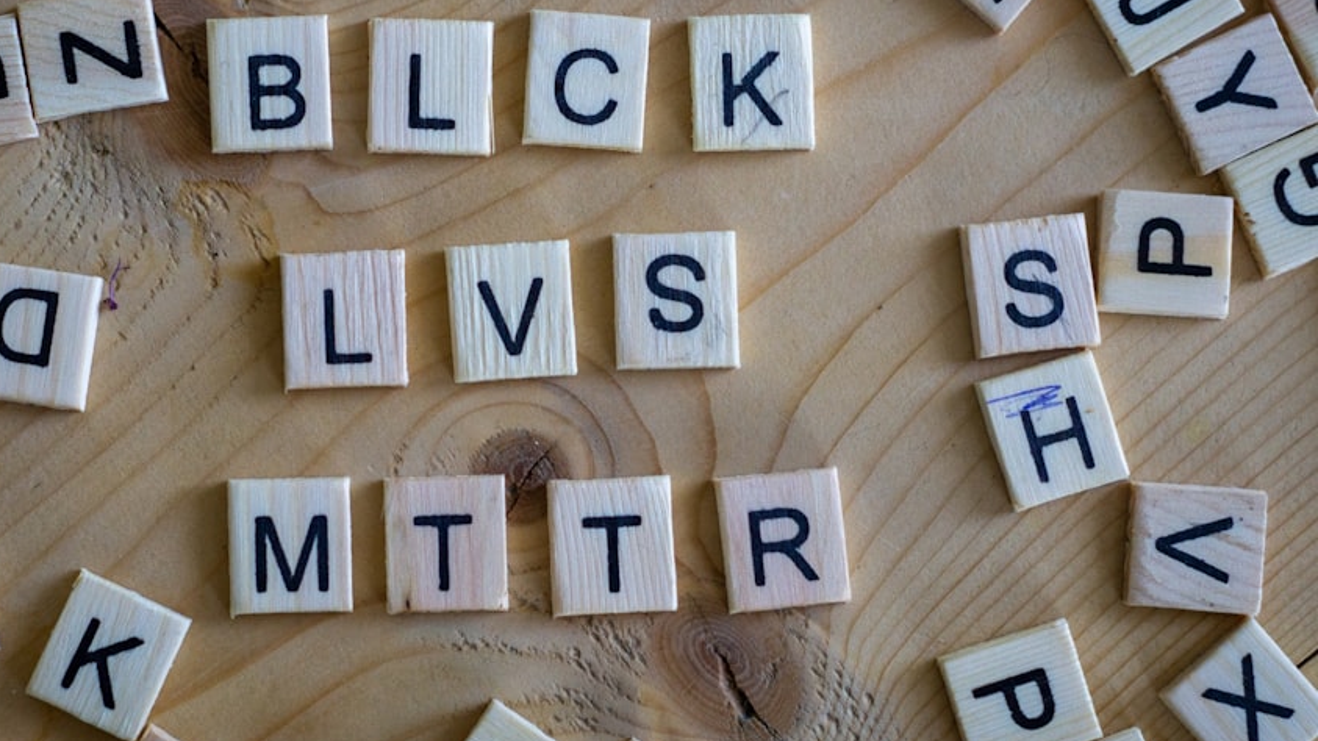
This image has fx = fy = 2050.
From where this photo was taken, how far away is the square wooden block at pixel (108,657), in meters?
The square wooden block at pixel (108,657) is at a depth of 0.296 m.
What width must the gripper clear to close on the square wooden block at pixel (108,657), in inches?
The square wooden block at pixel (108,657) has a width of 0.7 in.
